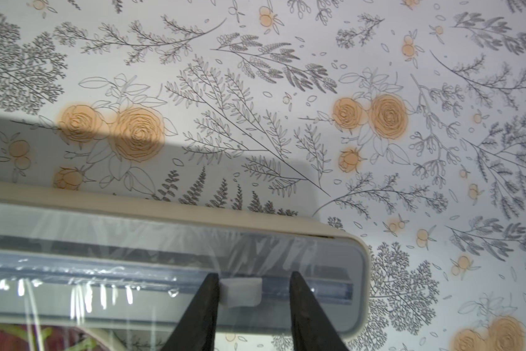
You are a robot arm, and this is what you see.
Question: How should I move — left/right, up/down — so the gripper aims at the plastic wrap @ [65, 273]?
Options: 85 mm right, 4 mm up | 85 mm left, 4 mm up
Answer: 85 mm left, 4 mm up

